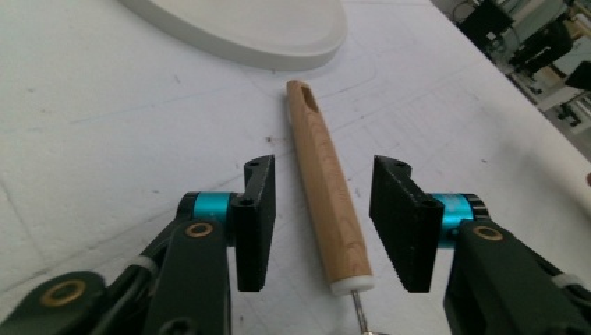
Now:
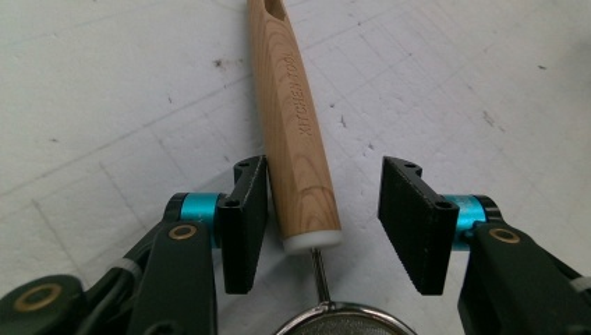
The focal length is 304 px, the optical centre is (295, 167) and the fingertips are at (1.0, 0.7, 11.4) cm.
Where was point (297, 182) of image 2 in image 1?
[344, 238]
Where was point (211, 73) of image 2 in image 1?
[264, 147]
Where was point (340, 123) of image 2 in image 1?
[356, 194]
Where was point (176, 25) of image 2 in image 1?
[237, 107]
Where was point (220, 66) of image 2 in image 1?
[271, 142]
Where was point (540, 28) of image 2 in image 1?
[479, 131]
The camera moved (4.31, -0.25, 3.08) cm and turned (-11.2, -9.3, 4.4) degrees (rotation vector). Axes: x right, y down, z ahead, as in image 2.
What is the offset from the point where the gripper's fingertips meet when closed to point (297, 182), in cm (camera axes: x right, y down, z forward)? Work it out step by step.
Same point in image 1: (344, 238)
Lens distortion: small
Corrected for the turn = (344, 238) rotated by (11.2, 9.3, -4.4) degrees = (398, 173)
Parallax in x = 398 − 297 = 101 px
Pixels from centre = 398 − 295 = 103 px
Depth = (focal length × move right − pixels from centre × move ahead) / parallax = (304 × 4.31 − 103 × 3.08) / 101 = (1310.24 − 317.24) / 101 = 993 / 101 = 9.8 cm
Right of the camera = (x − centre x) × depth / focal length = (297 − 295) × 9.8 / 304 = 0.1 cm
Down from the camera = (y − centre y) × depth / focal length = (182 − 167) × 9.8 / 304 = 0.5 cm
From the fingertips = (right, down, depth) − fingertips = (0.1, 0.5, 9.8) − (1.0, 0.7, 11.4) = (-0.9, -0.2, -1.6) cm
Between the fingers? yes
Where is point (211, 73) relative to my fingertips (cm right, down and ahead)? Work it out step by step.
Same point in image 1: (264, 147)
Lens distortion: small
Corrected for the turn = (264, 147) rotated by (11.2, 9.3, -4.4) degrees = (310, 86)
Parallax in x = 310 − 211 = 99 px
Pixels from centre = 310 − 295 = 15 px
Depth = (focal length × move right − pixels from centre × move ahead) / parallax = (304 × 4.31 − 15 × 3.08) / 99 = (1310.24 − 46.2) / 99 = 1264.04 / 99 = 12.8 cm
Right of the camera = (x − centre x) × depth / focal length = (211 − 295) × 12.8 / 304 = -3.5 cm
Down from the camera = (y − centre y) × depth / focal length = (73 − 167) × 12.8 / 304 = -4.0 cm
From the fingertips = (right, down, depth) − fingertips = (-3.5, -4.0, 12.8) − (1.0, 0.7, 11.4) = (-4.5, -4.7, 1.4) cm
Between the fingers? no
